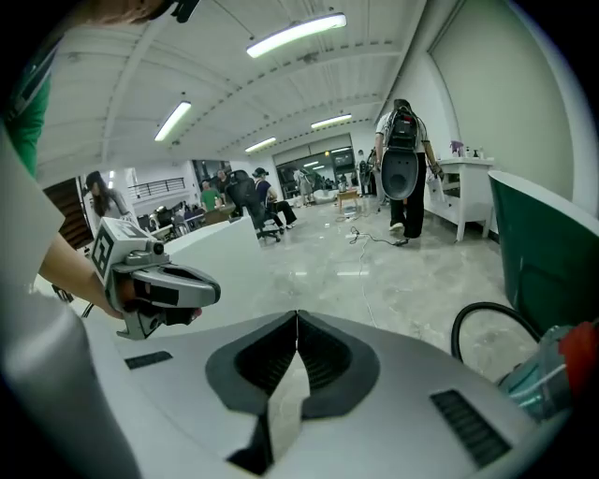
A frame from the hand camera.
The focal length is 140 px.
Of the point at (299, 219) and the point at (262, 198), the camera is closer to the point at (262, 198).
The range from the camera to the point at (401, 203) is 1.31 m.
The range from the camera to the point at (270, 260) is 1.57 m.
